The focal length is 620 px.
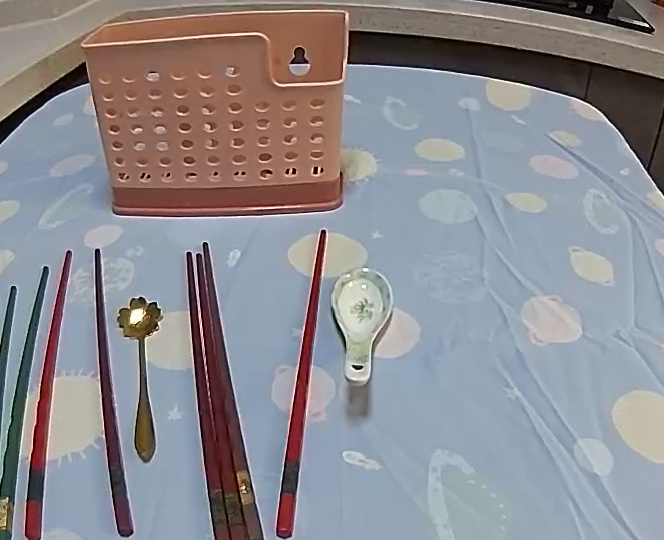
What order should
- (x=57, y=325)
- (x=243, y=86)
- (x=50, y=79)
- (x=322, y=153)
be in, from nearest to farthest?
(x=57, y=325) → (x=243, y=86) → (x=322, y=153) → (x=50, y=79)

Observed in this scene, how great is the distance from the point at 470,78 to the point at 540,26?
19.0 centimetres

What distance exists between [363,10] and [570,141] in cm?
36.0

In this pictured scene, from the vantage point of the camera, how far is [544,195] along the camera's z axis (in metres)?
0.509

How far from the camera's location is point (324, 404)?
328 millimetres

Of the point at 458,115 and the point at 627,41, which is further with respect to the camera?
the point at 627,41

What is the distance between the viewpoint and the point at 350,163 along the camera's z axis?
0.543 meters

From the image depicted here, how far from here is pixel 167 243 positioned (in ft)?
1.473

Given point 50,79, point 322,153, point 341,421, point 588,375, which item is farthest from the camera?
point 50,79

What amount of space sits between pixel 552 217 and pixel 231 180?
0.253 metres

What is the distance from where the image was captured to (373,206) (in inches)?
19.13

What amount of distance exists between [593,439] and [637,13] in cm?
85.4

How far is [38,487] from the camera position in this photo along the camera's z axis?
0.920ft

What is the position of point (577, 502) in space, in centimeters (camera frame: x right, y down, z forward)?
(12.2, 11.1, 27.5)

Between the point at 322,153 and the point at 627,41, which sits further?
the point at 627,41

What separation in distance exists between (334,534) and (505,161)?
39.9 cm

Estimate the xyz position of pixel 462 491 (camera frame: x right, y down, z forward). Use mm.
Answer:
(63, 106, 282)

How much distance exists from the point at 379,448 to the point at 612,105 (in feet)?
2.333

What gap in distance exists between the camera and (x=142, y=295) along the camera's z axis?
402 mm

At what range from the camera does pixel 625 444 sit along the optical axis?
303 millimetres

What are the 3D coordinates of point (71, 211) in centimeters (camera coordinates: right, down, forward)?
(-21.6, -5.6, 48.9)

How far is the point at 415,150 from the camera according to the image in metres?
0.564

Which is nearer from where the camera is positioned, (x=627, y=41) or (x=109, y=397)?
(x=109, y=397)
